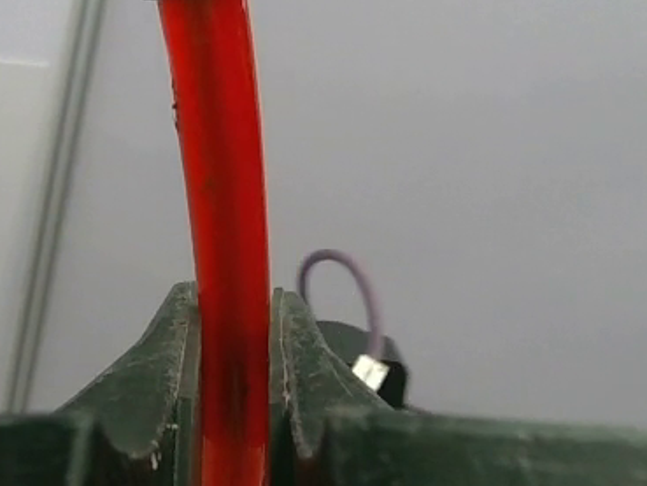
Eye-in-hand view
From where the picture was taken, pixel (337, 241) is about 0.86 metres away.
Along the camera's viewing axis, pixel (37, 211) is 0.93 metres out.
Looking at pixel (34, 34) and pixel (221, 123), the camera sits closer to pixel (221, 123).
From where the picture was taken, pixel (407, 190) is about 0.82 metres away.
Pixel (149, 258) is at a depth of 0.93 metres.
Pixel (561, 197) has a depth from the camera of 0.78 metres.
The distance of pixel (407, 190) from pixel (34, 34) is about 0.49 metres.
